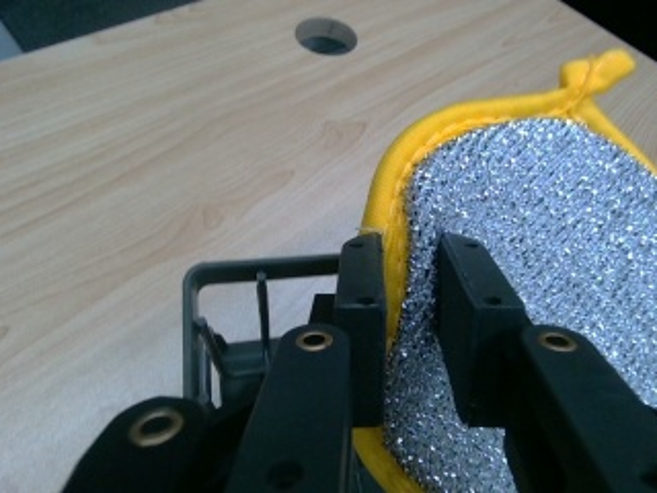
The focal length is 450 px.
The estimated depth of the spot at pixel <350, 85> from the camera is 32.8 cm.
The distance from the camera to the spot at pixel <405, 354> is 9.7 cm.
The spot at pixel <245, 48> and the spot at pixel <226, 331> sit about 22.0 cm from each other.
